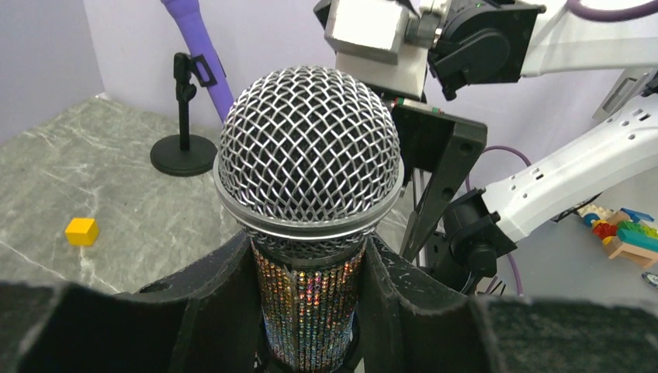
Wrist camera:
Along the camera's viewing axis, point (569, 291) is 21.5 in out.
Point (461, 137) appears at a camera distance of 8.0 in.
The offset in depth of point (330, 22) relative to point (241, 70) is -18.8 in.
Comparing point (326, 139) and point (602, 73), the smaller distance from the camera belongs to point (326, 139).
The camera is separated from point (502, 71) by 10.7 in.
